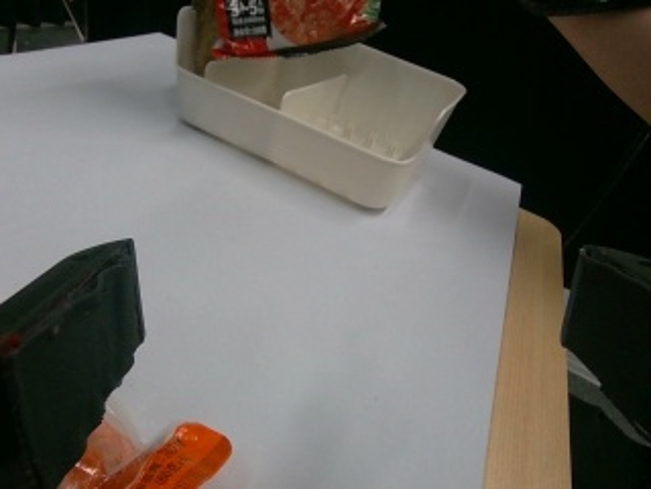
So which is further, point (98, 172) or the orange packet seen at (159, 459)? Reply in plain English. I'd go with point (98, 172).
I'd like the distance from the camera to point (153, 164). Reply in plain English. About 0.336 m from the camera.
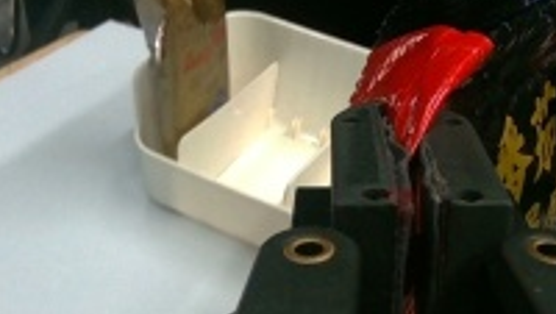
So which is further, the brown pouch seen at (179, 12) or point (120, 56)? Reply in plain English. I'd go with point (120, 56).
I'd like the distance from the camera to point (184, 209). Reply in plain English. About 0.405 m from the camera.
